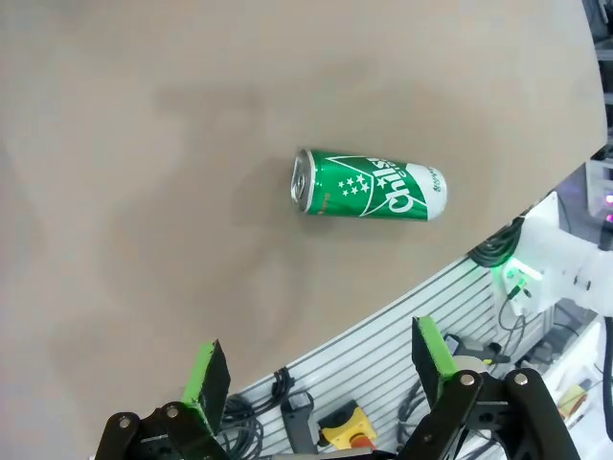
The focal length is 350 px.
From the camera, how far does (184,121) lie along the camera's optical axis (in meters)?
0.237

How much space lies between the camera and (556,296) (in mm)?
502

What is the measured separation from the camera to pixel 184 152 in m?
0.244

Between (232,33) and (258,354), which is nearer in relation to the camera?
(232,33)

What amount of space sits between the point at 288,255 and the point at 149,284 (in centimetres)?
12.0

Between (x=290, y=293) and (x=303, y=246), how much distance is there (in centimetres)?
4.5

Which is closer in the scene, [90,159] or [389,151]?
[90,159]

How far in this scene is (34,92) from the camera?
18.0 cm

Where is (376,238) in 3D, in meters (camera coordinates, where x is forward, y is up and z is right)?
(0.333, -0.001, 0.075)

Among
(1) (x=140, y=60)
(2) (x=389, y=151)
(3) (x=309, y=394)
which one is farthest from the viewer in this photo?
(3) (x=309, y=394)

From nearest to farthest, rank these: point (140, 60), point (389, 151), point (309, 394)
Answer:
point (140, 60) → point (389, 151) → point (309, 394)

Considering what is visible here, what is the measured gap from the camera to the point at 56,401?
0.234 metres

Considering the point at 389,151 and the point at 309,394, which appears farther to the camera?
the point at 309,394

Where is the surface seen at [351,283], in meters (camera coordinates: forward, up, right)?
(0.336, -0.045, 0.051)

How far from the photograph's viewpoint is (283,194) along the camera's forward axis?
286mm

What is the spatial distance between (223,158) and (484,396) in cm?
23.1

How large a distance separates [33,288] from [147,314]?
99 mm

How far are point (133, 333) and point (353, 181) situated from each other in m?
0.216

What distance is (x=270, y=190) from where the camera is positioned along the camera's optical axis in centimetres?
28.1

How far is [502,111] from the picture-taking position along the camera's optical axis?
1.164 feet

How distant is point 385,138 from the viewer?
0.304 meters

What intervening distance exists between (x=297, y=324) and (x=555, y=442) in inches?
10.62

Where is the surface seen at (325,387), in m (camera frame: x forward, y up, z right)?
(0.530, -0.244, 0.041)
